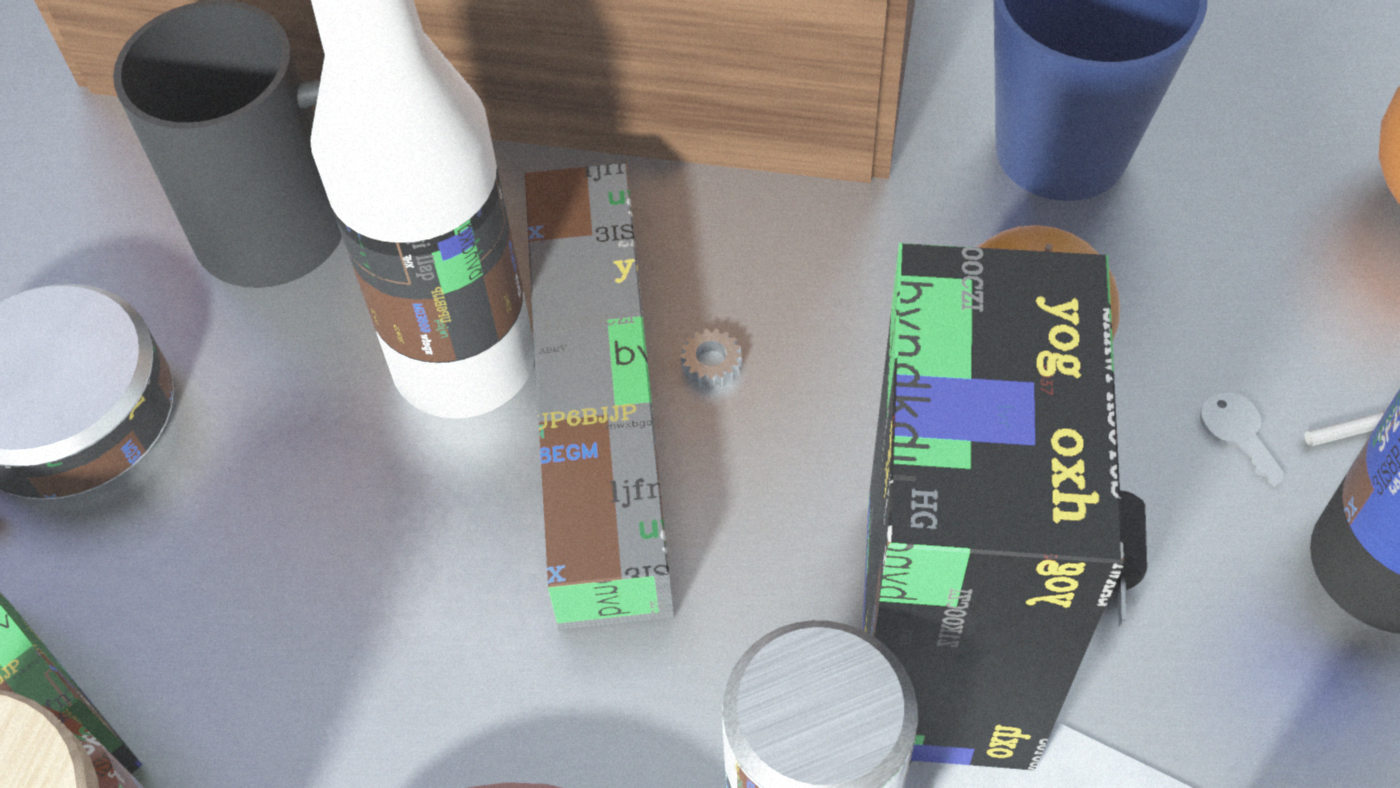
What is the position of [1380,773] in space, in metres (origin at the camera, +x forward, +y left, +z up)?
(0.552, -0.236, -0.132)

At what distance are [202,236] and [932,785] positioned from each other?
365mm

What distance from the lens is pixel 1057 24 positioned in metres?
0.69

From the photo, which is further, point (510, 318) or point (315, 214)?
point (315, 214)

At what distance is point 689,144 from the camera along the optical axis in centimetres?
70.1

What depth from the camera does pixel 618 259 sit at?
0.64 metres

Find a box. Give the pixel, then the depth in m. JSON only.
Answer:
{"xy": [993, 492], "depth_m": 0.430}

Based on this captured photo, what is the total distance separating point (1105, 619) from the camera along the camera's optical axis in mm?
586

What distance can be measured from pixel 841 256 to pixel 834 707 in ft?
0.95

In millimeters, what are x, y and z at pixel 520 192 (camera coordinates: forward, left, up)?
(705, 80, 89)

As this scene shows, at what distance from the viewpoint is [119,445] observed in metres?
0.62

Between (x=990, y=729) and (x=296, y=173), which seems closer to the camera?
(x=990, y=729)

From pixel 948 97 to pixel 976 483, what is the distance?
0.34 metres

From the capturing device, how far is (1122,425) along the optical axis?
2.069ft

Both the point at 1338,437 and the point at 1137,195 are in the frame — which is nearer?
the point at 1338,437

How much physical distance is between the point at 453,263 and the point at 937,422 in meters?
0.20

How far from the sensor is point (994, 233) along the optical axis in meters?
0.68

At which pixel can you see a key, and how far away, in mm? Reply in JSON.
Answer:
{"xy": [1240, 431], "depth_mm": 624}

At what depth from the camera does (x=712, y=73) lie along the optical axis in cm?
66.1
